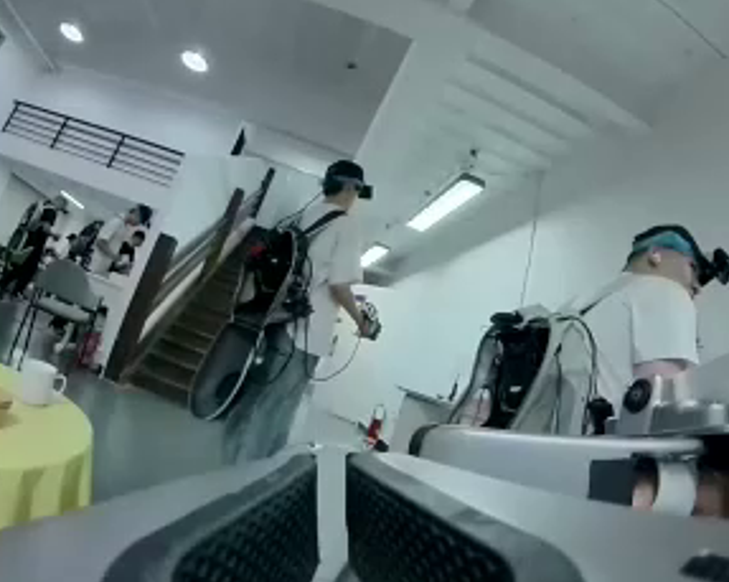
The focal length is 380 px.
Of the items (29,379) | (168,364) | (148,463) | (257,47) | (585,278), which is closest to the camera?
(29,379)

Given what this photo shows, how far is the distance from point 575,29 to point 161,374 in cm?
367.2

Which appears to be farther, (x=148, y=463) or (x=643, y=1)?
(x=148, y=463)

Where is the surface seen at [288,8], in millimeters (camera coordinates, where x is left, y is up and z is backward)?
(1044, 4092, -4671)

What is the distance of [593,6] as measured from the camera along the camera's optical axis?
134.9cm

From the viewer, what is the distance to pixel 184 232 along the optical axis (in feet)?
10.99

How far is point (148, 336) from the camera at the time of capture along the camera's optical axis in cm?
311.2

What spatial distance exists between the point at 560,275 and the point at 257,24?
5.68m

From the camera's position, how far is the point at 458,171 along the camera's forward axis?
3.08 m

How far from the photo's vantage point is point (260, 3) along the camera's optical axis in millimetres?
4643

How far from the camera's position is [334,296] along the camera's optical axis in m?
1.65

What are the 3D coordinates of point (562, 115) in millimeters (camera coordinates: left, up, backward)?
(-1233, 1058, -2104)

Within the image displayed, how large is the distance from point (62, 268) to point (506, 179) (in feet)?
11.13

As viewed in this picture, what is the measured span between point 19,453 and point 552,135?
2.90 m

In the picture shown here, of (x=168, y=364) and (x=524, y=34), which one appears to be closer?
(x=524, y=34)

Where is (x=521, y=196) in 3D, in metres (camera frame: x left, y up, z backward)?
(-1.255, 0.733, -2.897)

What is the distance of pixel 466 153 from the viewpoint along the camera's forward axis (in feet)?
9.26

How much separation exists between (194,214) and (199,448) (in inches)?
91.26

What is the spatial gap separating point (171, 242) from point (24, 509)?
276.6 cm

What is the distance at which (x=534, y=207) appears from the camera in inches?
105.10

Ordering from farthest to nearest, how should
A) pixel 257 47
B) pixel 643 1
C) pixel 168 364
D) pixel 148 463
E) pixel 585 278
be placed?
pixel 257 47 → pixel 168 364 → pixel 585 278 → pixel 148 463 → pixel 643 1

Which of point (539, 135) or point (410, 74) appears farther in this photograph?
point (539, 135)

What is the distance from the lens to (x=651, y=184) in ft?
5.44
